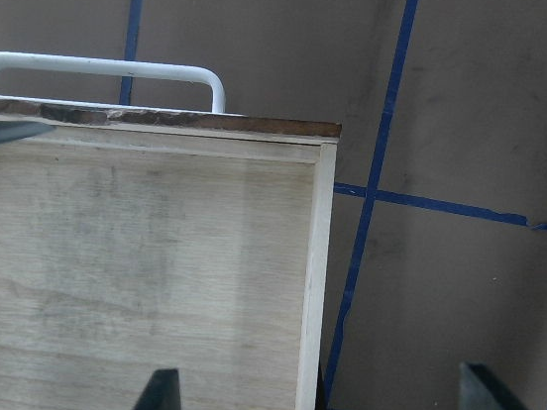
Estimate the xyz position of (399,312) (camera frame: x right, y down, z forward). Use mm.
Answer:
(125, 107, 453)

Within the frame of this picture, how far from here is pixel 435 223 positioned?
1.428 feet

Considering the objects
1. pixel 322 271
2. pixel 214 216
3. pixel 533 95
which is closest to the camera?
pixel 322 271

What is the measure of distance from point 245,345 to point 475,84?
0.301 meters

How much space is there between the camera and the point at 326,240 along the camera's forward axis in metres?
0.289

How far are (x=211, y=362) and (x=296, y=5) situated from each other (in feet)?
1.004

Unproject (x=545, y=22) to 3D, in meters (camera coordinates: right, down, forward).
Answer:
(0.238, -0.160, 0.398)

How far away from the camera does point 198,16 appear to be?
0.410 meters

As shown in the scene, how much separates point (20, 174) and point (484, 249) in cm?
40.4

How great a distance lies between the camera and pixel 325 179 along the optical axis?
0.950 feet

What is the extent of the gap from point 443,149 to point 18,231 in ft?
1.180

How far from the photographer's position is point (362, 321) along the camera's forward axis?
0.457m

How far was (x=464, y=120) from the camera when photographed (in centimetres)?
41.6

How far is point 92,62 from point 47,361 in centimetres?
21.7

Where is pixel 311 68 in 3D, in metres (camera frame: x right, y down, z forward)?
(0.034, -0.122, 0.414)

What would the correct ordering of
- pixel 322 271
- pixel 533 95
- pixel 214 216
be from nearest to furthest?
pixel 322 271, pixel 214 216, pixel 533 95

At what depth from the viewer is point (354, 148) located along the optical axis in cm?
42.5

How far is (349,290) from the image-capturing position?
1.480 feet

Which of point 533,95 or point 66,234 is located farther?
point 533,95

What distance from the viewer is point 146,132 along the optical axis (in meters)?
0.296

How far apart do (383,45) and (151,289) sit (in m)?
0.286

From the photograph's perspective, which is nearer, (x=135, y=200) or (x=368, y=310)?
(x=135, y=200)

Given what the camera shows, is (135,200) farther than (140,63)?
Yes
